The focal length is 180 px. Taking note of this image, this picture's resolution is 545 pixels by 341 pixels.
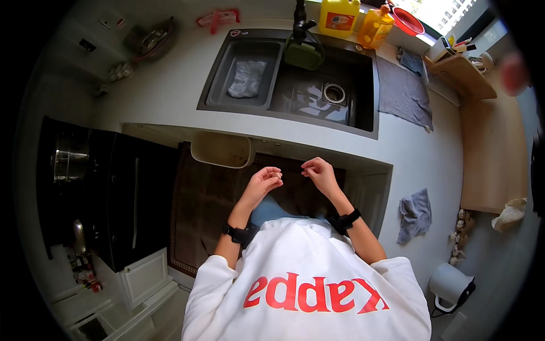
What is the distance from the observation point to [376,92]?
21.02 inches

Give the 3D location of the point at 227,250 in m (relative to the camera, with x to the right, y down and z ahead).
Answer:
(-0.118, 0.180, 0.368)

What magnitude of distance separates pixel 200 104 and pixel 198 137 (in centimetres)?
37.0

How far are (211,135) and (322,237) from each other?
0.788 metres

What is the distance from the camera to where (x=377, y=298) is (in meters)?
0.172

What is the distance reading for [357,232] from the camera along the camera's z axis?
0.361 meters

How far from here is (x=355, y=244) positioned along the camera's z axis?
36.1cm

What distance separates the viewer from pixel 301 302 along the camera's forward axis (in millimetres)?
189

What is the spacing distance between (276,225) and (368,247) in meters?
0.239

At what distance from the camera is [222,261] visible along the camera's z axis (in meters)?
0.342

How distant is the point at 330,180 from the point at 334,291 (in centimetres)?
26.6

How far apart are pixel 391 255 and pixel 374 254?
11.54 inches

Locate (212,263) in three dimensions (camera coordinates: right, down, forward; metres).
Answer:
(-0.147, 0.200, 0.333)

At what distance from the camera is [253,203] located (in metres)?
0.406

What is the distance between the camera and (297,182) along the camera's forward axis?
1221 millimetres

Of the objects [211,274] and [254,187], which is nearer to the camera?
[211,274]

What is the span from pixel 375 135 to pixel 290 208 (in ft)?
2.901

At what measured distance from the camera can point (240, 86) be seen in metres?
0.660

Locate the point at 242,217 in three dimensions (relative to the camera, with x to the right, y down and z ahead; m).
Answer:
(-0.083, 0.105, 0.396)
